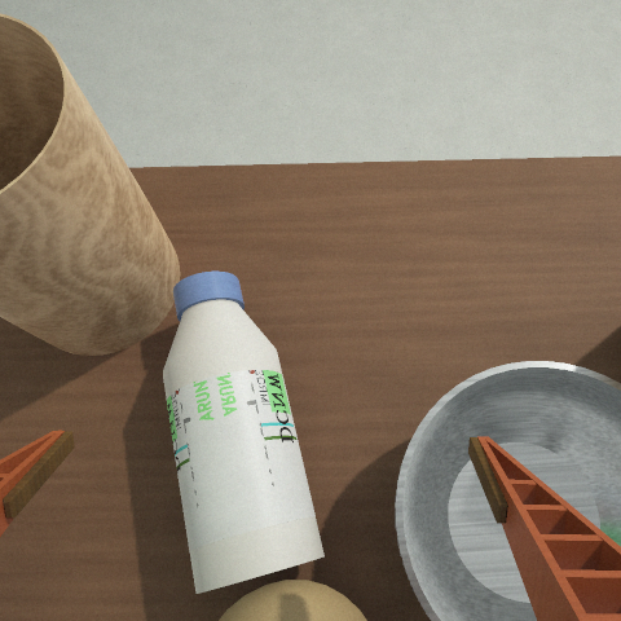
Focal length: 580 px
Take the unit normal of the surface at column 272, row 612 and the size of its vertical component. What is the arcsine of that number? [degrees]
40
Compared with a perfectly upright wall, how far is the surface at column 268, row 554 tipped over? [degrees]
73
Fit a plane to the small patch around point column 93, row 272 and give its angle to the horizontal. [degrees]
89
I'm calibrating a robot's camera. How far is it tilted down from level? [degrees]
68
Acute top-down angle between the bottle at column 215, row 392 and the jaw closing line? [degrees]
75
